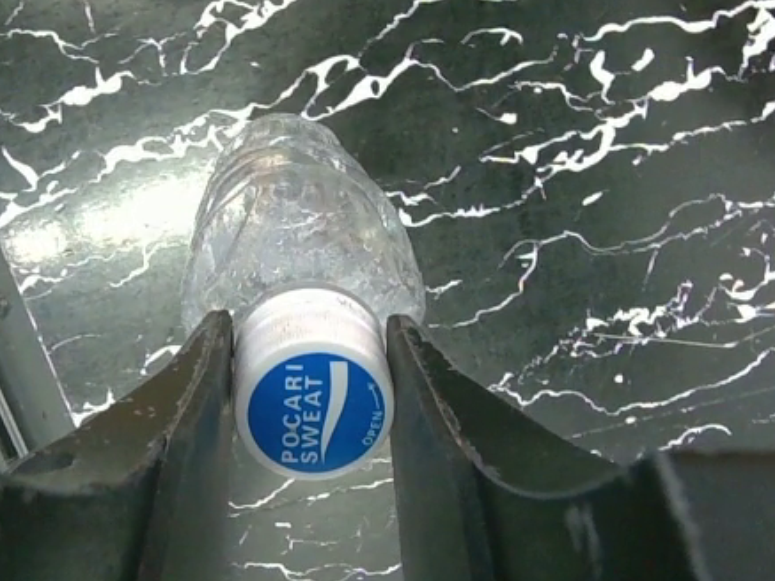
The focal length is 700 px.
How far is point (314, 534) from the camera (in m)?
0.395
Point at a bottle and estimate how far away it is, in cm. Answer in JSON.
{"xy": [302, 250], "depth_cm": 15.0}
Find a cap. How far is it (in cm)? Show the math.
Location: (313, 392)
Endpoints: (313, 287), (313, 479)
Span in the image = 479 − 287 = 192 px
Actual span ≈ 3.5 cm
Depth = focal length × actual span / span in the image = 700 × 3.5 / 192 = 12.8 cm
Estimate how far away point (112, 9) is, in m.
0.317
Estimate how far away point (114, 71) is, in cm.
32.4
